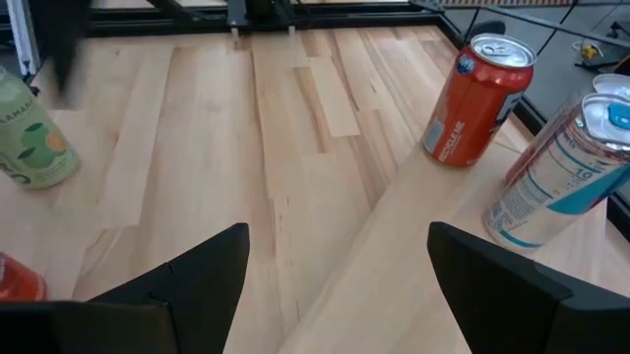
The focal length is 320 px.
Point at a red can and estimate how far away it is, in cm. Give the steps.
Pixel: (490, 75)
Edge pixels: (445, 84), (508, 115)
Size in the image = sqrt((508 - 445)**2 + (115 - 84)**2) = 70 px
Physical size ~ 6.3 cm
Depth = focal length * physical size / size in the image = 320 * 6.3 / 70 = 28.8 cm
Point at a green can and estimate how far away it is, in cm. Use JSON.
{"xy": [37, 155], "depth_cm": 32.6}
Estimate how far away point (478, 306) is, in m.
0.080
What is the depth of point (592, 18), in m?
2.772
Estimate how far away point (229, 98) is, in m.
0.480
